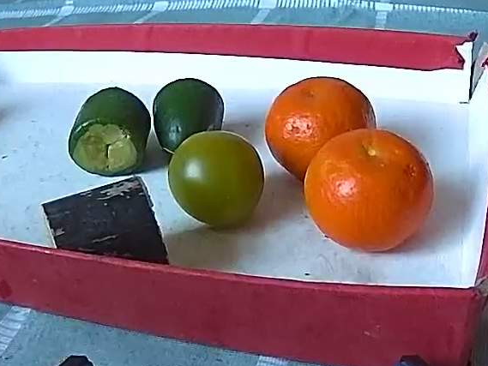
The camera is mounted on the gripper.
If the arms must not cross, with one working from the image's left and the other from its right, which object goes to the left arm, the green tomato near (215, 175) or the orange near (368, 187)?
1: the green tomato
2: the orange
1
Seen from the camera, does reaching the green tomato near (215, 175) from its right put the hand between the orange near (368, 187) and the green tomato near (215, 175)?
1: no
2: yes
2
